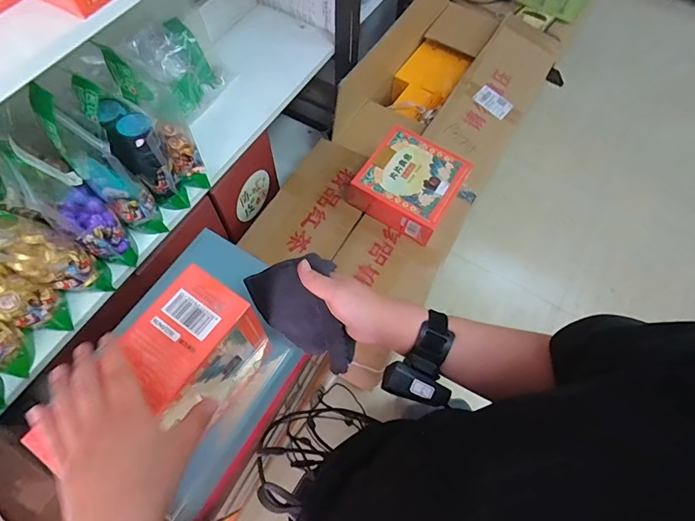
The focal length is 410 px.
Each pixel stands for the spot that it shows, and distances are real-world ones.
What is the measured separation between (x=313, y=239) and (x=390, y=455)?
51.6 centimetres

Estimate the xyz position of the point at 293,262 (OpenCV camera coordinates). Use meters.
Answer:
(-0.062, 0.002, 0.473)

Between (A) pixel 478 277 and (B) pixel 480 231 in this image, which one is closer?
(A) pixel 478 277

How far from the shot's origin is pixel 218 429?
21.21 inches

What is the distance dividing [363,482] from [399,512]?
0.175 feet

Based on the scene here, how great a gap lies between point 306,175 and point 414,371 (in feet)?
2.336

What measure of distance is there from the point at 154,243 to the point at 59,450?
1.428ft

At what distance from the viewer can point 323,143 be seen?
105.3 cm

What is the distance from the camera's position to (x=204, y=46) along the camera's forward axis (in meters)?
0.796

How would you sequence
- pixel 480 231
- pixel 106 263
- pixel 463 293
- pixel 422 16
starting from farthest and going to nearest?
1. pixel 480 231
2. pixel 463 293
3. pixel 422 16
4. pixel 106 263

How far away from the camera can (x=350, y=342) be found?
48.7cm

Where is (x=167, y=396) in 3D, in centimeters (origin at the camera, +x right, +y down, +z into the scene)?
(-16.3, 12.3, 36.9)

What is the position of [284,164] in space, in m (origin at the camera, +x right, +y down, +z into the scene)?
(-0.206, -0.313, 1.323)

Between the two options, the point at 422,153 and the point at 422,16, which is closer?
the point at 422,153

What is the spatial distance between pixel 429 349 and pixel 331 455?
20.9 cm

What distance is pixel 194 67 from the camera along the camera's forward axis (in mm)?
776

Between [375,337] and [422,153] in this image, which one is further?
[422,153]

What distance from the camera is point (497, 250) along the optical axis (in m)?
1.825

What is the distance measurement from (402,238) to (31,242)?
2.189 feet

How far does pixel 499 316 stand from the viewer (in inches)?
63.66

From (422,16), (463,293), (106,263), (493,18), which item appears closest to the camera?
(106,263)

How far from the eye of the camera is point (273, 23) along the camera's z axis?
3.149ft

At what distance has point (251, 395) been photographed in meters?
0.564
